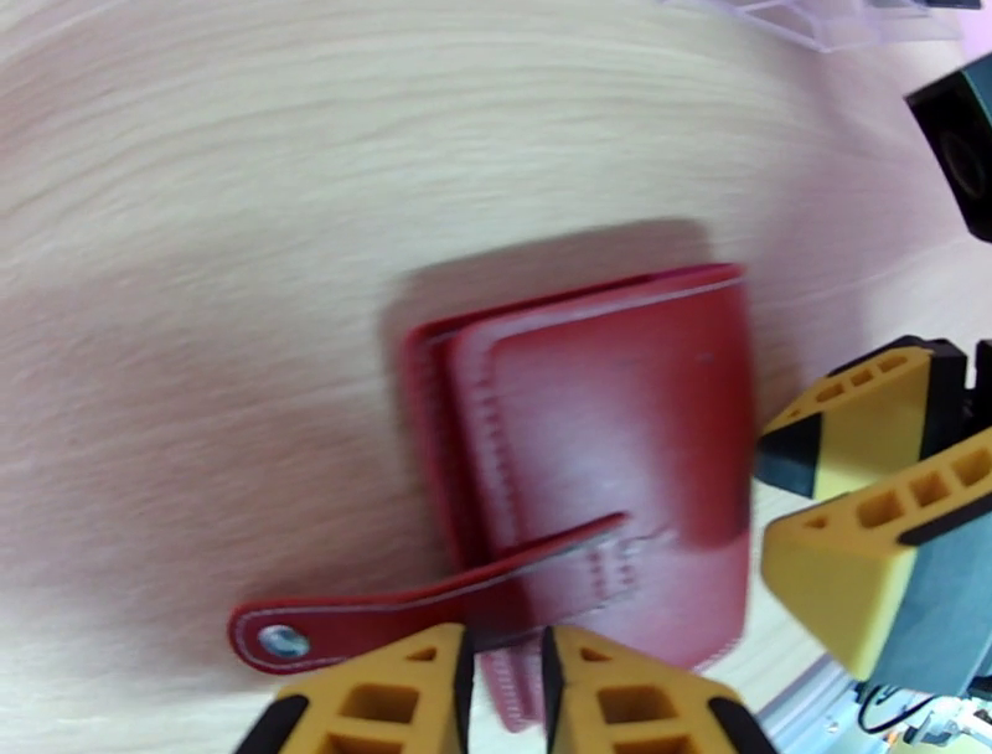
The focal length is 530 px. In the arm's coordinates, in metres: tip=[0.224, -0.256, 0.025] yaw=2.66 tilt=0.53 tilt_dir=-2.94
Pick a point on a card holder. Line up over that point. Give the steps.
Card holder: at (594, 422)
Where the gripper would land: (501, 631)
Offset right in the picture: about 0.017 m
Offset up in the picture: about 0.041 m
Picture right, in the arm's axes = (cos(yaw), sin(yaw)) = (cos(2.66), sin(2.66)) = (-0.886, 0.463)
Picture up, in the arm's axes = (-sin(yaw), cos(yaw)) = (-0.463, -0.886)
Move = offset right * picture right + offset up * picture up = 0.017 * (-0.886, 0.463) + 0.041 * (-0.463, -0.886) = (-0.034, -0.028) m
Target = tip + move = (0.224, -0.256) + (-0.034, -0.028) = (0.190, -0.284) m
Length of the move = sqrt((-0.034)^2 + (-0.028)^2) = 0.044 m
Already lined up (within 0.02 m)? 0.044 >= 0.02, so no
